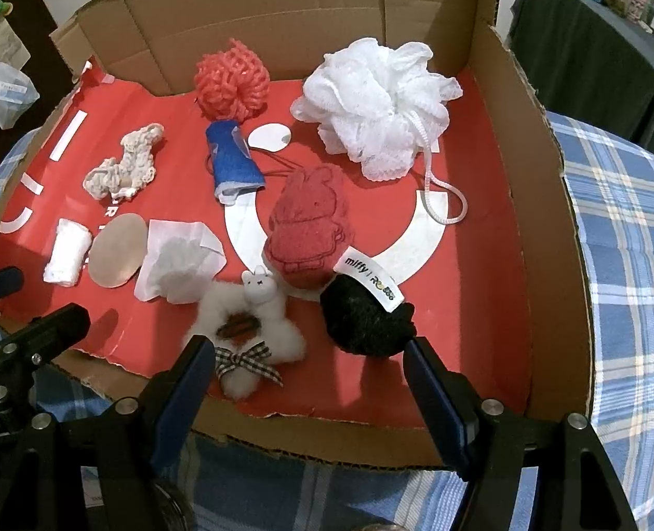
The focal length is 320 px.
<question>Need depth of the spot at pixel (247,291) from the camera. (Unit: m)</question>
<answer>0.152m</answer>
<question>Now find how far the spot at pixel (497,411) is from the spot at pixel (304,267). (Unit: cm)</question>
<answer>10.0cm</answer>
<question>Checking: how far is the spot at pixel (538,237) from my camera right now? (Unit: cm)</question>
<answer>11.5cm</answer>
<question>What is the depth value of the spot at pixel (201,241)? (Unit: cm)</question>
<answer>16.7cm</answer>
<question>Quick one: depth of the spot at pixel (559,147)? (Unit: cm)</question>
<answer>9.7cm</answer>
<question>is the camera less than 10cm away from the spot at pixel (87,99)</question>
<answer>no</answer>
